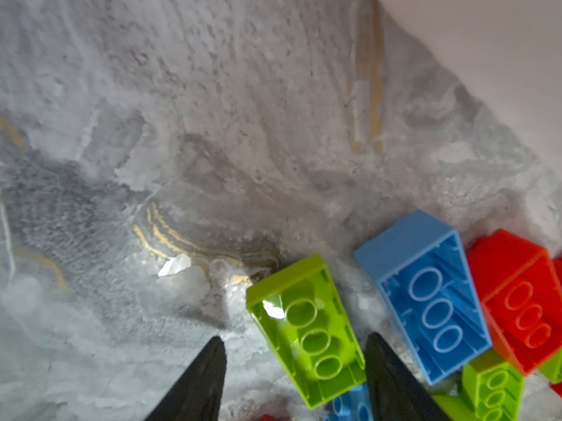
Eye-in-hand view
To crop this photo so the lime brick at pixel (x=307, y=325) stays in but the blue brick at pixel (x=424, y=298) is cut off, which side should I trim from, right or left? Answer: right
With only rightward moves allowed in the camera's view, which of the blue brick at pixel (x=424, y=298) or the lime brick at pixel (x=307, y=325) should be moved to close the gap between them? Answer: the lime brick
